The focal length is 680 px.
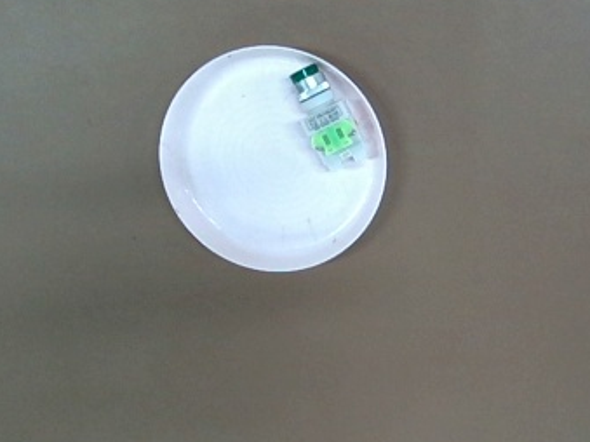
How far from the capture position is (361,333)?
1.964 feet

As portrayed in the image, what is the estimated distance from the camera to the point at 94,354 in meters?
0.647

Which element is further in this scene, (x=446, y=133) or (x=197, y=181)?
(x=197, y=181)

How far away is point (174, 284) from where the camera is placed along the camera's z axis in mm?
615

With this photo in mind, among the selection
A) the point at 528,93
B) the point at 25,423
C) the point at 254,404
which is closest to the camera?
the point at 528,93

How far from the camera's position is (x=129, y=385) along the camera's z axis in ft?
2.135

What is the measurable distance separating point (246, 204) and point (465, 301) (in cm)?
20.7

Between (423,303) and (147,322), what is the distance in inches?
9.84

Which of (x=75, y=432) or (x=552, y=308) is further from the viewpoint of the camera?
(x=75, y=432)

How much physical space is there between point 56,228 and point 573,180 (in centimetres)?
44.5

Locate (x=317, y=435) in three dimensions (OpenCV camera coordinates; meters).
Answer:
(0.022, 0.202, 0.634)

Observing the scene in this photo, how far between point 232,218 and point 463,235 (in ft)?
0.647

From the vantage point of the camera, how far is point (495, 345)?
1.905 ft

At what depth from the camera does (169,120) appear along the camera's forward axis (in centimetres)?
56.2

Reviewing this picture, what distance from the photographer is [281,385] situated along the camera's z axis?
0.626m

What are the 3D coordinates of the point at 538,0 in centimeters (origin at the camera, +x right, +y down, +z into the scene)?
(18.7, -17.0, 50.1)

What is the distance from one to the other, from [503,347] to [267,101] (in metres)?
0.295

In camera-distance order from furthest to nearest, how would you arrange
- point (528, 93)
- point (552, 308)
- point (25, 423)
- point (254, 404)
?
point (25, 423) > point (254, 404) > point (552, 308) > point (528, 93)

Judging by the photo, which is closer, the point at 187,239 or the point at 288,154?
the point at 288,154

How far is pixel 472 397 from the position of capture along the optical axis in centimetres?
59.8

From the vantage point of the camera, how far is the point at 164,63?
0.564 meters

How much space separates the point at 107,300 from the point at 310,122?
0.832ft

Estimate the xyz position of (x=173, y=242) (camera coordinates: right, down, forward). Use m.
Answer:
(-0.104, 0.019, 0.605)
